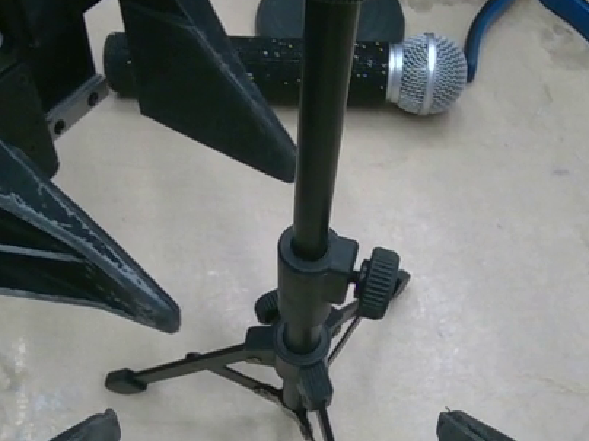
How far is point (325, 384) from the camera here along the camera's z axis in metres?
0.25

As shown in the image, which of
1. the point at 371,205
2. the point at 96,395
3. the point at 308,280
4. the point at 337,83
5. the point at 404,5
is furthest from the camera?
the point at 404,5

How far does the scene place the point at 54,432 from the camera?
0.31 metres

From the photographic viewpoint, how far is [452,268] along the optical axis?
0.37 metres

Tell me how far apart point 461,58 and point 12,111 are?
288 mm

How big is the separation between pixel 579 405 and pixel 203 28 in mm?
264

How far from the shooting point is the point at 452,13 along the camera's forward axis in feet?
1.63

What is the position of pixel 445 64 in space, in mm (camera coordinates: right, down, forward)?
(93, -95, 400)

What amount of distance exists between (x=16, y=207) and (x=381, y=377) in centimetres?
22.1

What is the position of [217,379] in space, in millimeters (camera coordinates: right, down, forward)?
(-41, 84, 329)

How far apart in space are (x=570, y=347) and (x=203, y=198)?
23.0 centimetres

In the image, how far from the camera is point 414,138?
1.397ft

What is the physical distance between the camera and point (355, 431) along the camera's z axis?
0.32 meters

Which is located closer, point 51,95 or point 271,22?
point 51,95

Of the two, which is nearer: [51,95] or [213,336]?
[51,95]

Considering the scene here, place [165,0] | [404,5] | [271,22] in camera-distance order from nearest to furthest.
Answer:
1. [165,0]
2. [271,22]
3. [404,5]

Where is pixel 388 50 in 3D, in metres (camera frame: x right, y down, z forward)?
(0.059, -0.107, 0.411)

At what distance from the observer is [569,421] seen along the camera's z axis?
1.051 ft

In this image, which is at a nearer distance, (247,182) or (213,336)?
(213,336)

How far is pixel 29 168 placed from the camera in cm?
17.1

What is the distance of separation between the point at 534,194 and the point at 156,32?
0.27m

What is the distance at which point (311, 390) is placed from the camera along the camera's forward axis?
0.25m

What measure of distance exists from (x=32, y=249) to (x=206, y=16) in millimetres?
99
